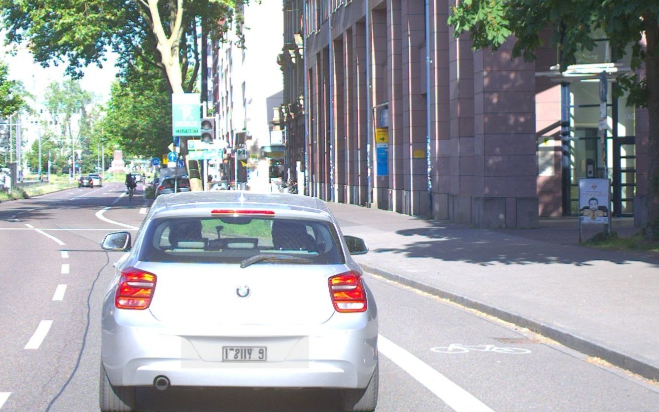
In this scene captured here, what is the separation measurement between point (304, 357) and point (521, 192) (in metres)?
31.4

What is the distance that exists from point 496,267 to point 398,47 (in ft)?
123

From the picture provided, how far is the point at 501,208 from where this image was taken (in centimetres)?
4094

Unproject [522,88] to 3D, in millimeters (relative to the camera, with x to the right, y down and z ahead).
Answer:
(4592, -2789, 40876)

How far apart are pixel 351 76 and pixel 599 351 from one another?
6354 centimetres

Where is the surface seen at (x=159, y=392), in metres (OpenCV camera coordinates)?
(-0.99, 1.08, 10.04)

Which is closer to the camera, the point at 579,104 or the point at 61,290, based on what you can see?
the point at 61,290

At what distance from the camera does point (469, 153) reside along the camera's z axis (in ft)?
149

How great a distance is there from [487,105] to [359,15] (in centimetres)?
2998

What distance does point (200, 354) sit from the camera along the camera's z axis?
9932 millimetres

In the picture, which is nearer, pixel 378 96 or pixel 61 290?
pixel 61 290

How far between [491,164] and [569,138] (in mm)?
4376

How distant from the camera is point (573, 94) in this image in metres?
48.0

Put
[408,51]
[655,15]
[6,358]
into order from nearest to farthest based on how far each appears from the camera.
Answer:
[6,358] → [655,15] → [408,51]

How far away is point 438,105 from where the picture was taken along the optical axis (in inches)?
2127

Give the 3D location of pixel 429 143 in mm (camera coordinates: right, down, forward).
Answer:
(3152, -1947, 53992)

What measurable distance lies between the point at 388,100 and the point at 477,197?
19.1m

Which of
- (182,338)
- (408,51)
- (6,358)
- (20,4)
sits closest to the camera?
(182,338)

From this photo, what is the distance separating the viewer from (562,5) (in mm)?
28060

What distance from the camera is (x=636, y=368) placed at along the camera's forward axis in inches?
546

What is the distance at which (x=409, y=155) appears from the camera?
5782 centimetres

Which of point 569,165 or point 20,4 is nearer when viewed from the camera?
point 569,165

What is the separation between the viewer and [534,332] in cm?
1717
